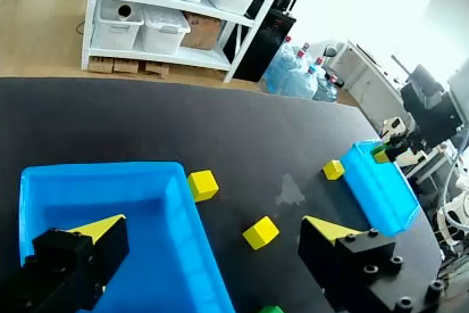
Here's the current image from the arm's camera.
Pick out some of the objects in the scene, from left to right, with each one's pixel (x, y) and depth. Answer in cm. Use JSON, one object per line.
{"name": "clear plastic storage bin", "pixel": [111, 32], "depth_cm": 129.0}
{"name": "clear plastic storage bin", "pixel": [164, 31], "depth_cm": 139.0}
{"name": "yellow cube", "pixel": [203, 186], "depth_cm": 30.0}
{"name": "cardboard box", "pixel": [204, 32], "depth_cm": 165.1}
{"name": "white storage shelf", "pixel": [215, 58], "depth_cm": 177.8}
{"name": "yellow cube", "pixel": [264, 231], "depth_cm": 28.4}
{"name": "large plastic water bottle", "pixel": [271, 72], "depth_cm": 200.0}
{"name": "large plastic water bottle", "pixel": [303, 84], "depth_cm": 170.8}
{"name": "yellow cube", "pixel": [333, 170], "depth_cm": 44.3}
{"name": "blue plastic tray", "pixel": [388, 203], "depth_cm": 37.0}

